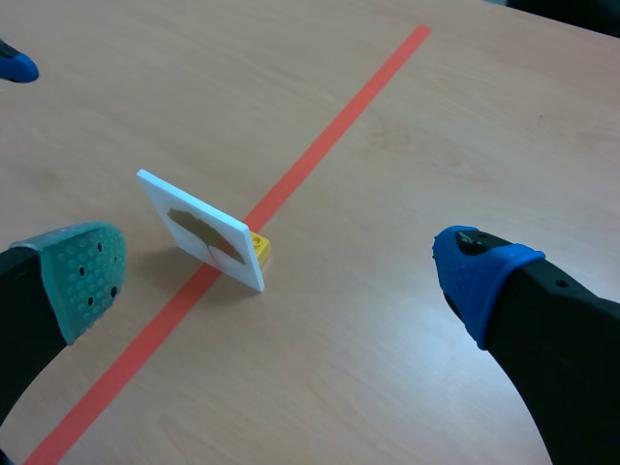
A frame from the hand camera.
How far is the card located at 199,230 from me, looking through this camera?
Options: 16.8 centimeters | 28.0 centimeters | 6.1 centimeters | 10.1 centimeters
28.0 centimeters
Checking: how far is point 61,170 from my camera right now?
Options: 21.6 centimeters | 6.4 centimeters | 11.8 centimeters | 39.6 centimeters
39.6 centimeters
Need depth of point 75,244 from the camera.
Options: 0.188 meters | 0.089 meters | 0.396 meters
0.089 meters
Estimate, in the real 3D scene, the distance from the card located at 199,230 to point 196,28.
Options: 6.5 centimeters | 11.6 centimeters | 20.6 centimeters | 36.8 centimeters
36.8 centimeters
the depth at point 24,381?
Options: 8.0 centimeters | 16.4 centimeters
8.0 centimeters
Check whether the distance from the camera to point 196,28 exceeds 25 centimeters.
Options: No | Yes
Yes
